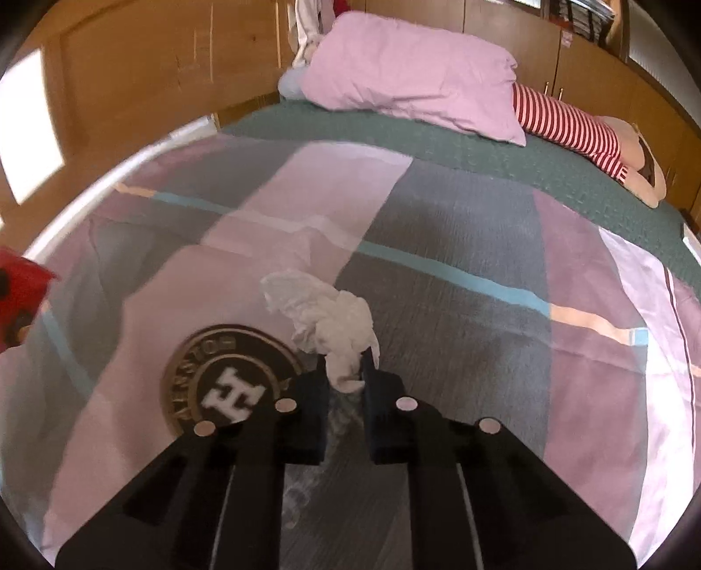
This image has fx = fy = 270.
Operator: Quick one: depth of point 319,302?
a) 23.1 centimetres b) 12.7 centimetres
Robot: b
Operator: Figure out whether point 269,366 or point 303,498 is nearer the camera.
a) point 303,498 b) point 269,366
Robot: a
Operator: please estimate depth for point 447,437
a) 3.5 centimetres b) 6.3 centimetres c) 1.9 centimetres
Robot: b
Operator: From where this photo was taken, how far away is point 552,236?
a) 21.6 centimetres b) 10.7 centimetres c) 5.3 centimetres d) 2.6 centimetres
Robot: a
Operator: What's the distance to point 340,132 from the camera position?
a) 38.2 centimetres b) 21.1 centimetres
Robot: a
Operator: Distance from point 319,302 to point 552,236?
a) 15.3 centimetres b) 24.4 centimetres
Robot: b
Operator: What's the distance from my viewpoint to point 381,162?
a) 29.6 centimetres b) 16.3 centimetres
Robot: a
Operator: Estimate the true distance between point 447,437 and point 340,132.
a) 42.9 centimetres b) 24.0 centimetres
Robot: a
